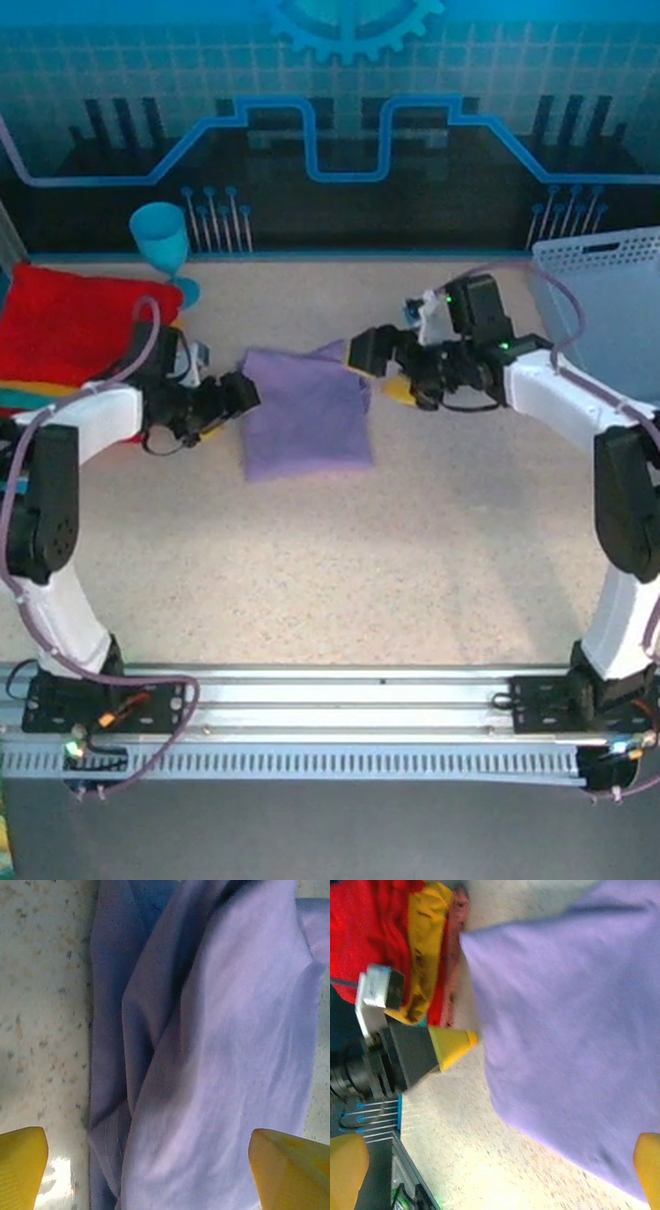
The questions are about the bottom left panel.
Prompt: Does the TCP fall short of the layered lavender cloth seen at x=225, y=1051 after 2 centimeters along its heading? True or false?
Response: true

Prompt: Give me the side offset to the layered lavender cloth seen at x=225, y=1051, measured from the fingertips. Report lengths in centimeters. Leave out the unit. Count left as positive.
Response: -3.7

